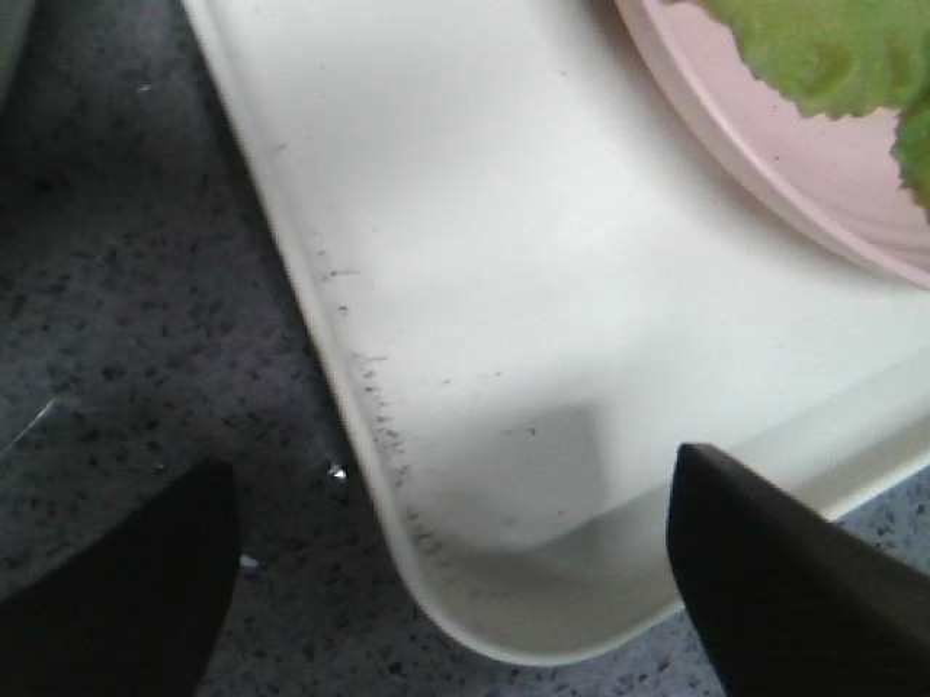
To line the gripper up with the tray, it needs to move 2.0 cm to the right.
The gripper's remaining advance to be level with the tray is 3.2 cm.
To face the tray head-on, the arm should shift in its camera frame up.
